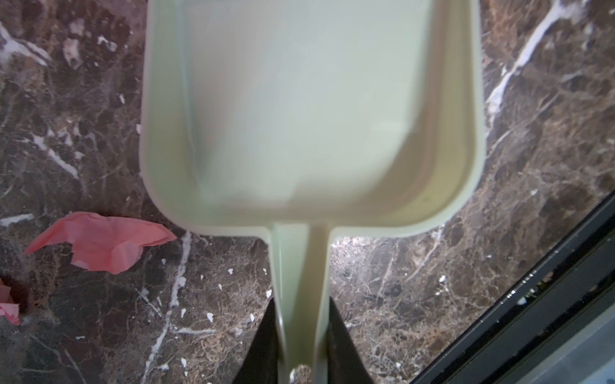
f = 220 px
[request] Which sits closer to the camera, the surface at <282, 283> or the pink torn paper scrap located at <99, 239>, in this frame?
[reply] the surface at <282, 283>
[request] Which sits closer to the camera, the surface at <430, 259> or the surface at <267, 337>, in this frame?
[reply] the surface at <267, 337>
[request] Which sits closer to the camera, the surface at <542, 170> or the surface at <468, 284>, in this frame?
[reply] the surface at <542, 170>
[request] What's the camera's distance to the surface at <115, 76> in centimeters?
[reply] 14.2 centimeters
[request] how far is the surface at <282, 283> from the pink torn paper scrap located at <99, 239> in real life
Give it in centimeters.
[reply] 16.4 centimeters
